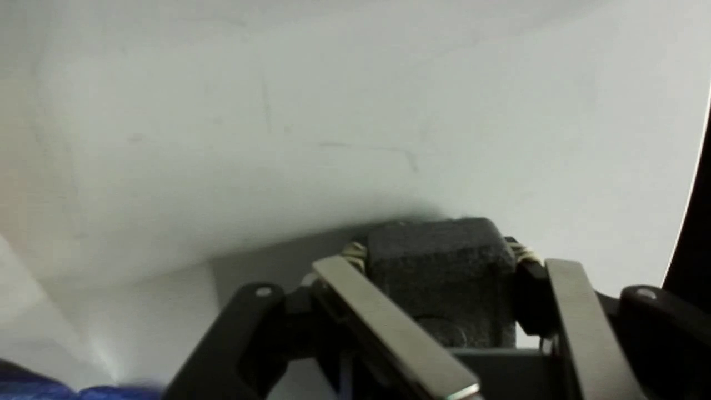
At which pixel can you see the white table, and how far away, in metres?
(278, 111), 0.149 metres

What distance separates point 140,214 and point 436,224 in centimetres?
11.8

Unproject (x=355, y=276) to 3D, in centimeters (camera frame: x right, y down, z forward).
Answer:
(-0.1, 2.2, 11.9)

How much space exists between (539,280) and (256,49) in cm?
12.0

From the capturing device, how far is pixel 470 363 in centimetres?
8.7

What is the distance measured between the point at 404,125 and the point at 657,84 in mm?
93

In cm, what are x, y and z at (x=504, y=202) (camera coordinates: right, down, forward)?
(6.0, 0.0, 16.8)

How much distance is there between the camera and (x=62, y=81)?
0.468ft

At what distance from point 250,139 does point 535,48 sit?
107mm

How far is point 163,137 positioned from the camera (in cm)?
15.2

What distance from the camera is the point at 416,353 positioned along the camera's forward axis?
83 millimetres

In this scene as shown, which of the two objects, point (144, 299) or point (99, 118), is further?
point (144, 299)

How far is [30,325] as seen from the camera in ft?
0.601

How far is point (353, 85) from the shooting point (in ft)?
0.479

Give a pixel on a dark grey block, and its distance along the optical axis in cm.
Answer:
(439,295), 13.3 cm

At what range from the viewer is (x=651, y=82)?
5.84 inches

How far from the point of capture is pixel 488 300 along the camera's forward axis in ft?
0.439

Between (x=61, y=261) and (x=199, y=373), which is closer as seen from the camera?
(x=199, y=373)
